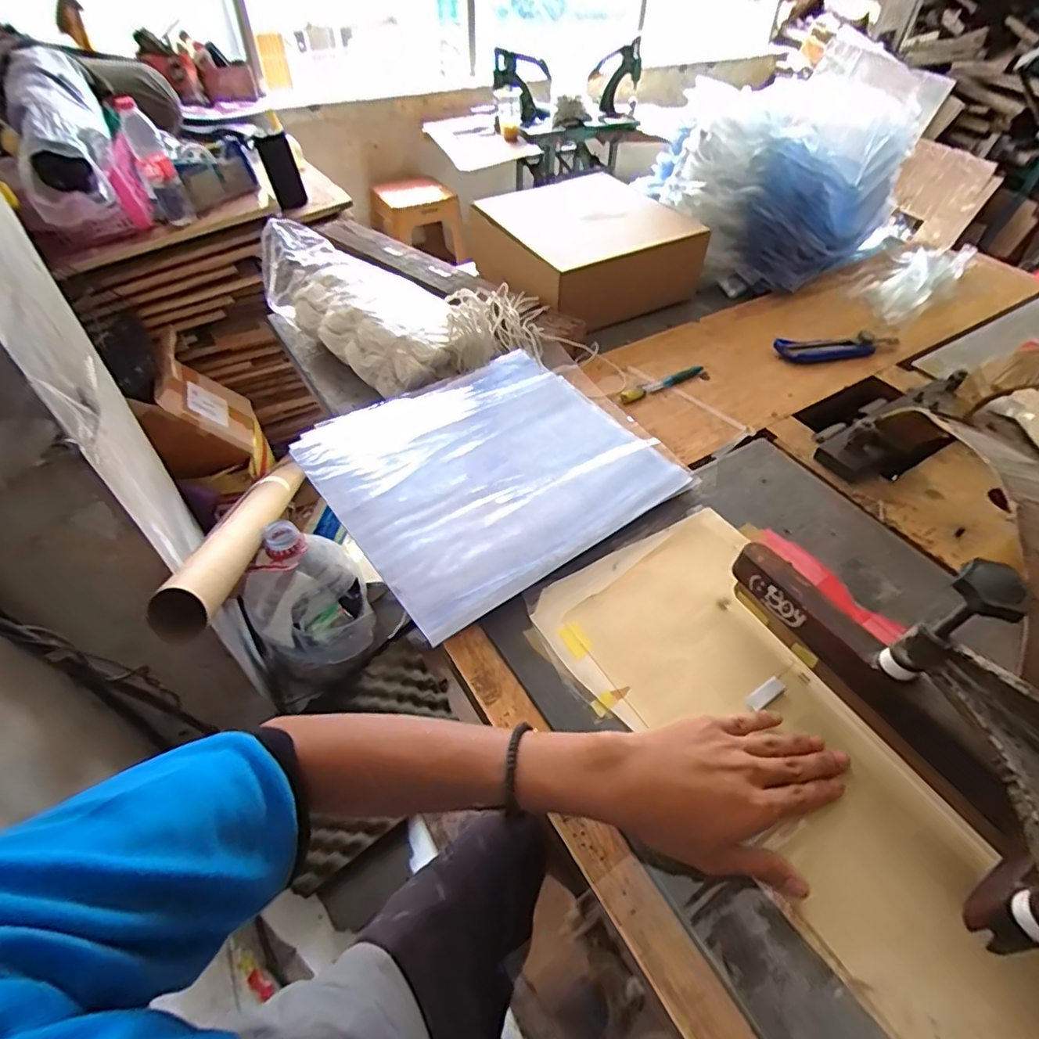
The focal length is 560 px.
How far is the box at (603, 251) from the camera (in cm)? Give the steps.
Edges: (486, 198), (690, 298)
Real size parallel to the image plane ≈ 34.2 cm
Size in pixels = sqrt((690 - 486)^2 + (298 - 198)^2) = 227 px
Depth = focal length * real size / size in pixels = 560 * 34.2 / 227 = 84.4 cm
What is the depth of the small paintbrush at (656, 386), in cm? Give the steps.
Edges: (618, 400), (704, 370)
Real size parallel to the image plane ≈ 11.3 cm
Size in pixels = sqrt((704 - 618)^2 + (400 - 370)^2) = 91 px
Depth = focal length * real size / size in pixels = 560 * 11.3 / 91 = 69.5 cm
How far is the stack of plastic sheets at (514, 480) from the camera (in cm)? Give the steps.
Edges: (402, 607), (657, 446)
Real size parallel to the image plane ≈ 30.6 cm
Size in pixels = sqrt((657 - 402)^2 + (607 - 446)^2) = 302 px
Depth = focal length * real size / size in pixels = 560 * 30.6 / 302 = 56.7 cm
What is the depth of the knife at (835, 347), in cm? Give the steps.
Edges: (776, 353), (898, 343)
Real size parallel to the image plane ≈ 16.6 cm
Size in pixels = sqrt((898 - 776)^2 + (353 - 343)^2) = 122 px
Depth = focal length * real size / size in pixels = 560 * 16.6 / 122 = 76.2 cm
